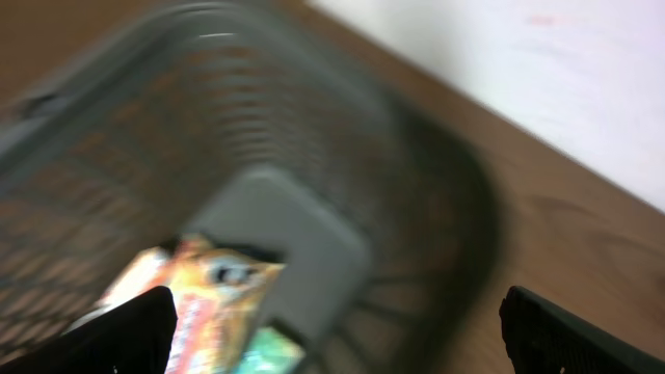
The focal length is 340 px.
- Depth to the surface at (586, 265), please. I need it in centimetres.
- Approximately 47.5 centimetres.
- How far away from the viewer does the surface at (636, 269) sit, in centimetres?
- I'd estimate 47.5 centimetres.
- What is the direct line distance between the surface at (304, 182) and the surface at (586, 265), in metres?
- 0.415 metres
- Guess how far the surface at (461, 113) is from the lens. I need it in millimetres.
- Somewhere near 553 millimetres.
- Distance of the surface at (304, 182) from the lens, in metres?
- 0.446 metres, roughly.
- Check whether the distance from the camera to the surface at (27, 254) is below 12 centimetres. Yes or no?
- no
